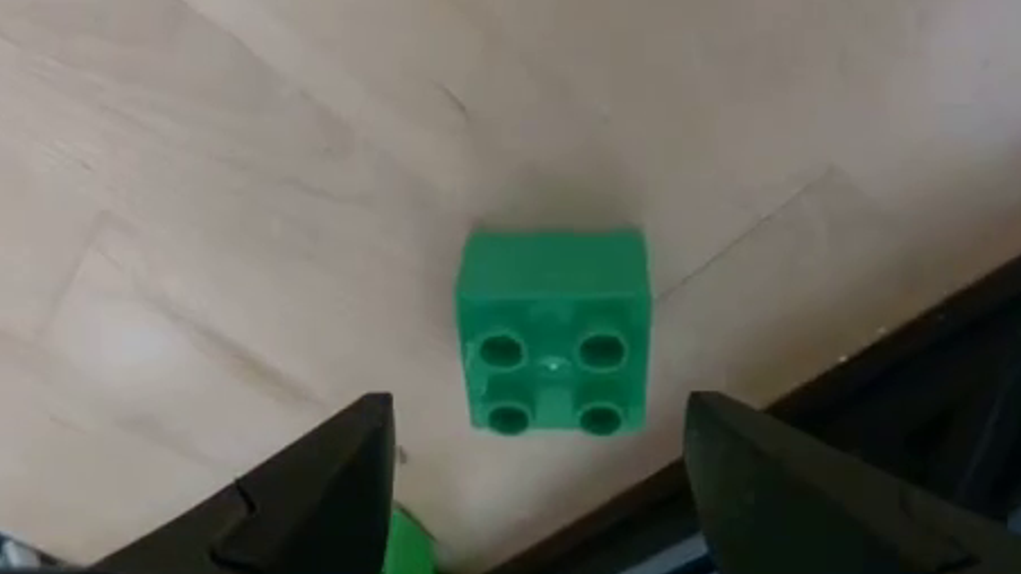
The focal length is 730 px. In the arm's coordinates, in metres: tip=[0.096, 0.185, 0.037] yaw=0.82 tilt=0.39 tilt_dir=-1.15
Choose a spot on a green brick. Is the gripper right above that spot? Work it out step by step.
Green brick: pixel (554, 331)
Spot straight below the gripper: (547, 351)
Error right in the picture ~ 0.001 m
Error up in the picture ~ 0.004 m
Picture right, in the arm's axes = (cos(yaw), sin(yaw)) = (cos(0.82), sin(0.82)) = (0.682, 0.731)
Picture up, in the arm's axes = (-sin(yaw), cos(yaw)) = (-0.731, 0.682)
Move = error right * picture right + error up * picture up = 0.001 * (0.682, 0.731) + 0.004 * (-0.731, 0.682) = (-0.002, 0.003) m
Target = tip + move = (0.096, 0.185) + (-0.002, 0.003) = (0.094, 0.188) m
Length of the move = sqrt((-0.002)**2 + 0.003**2) = 0.004 m
Lined up (within 0.02 m)? 0.004 < 0.02, so yes
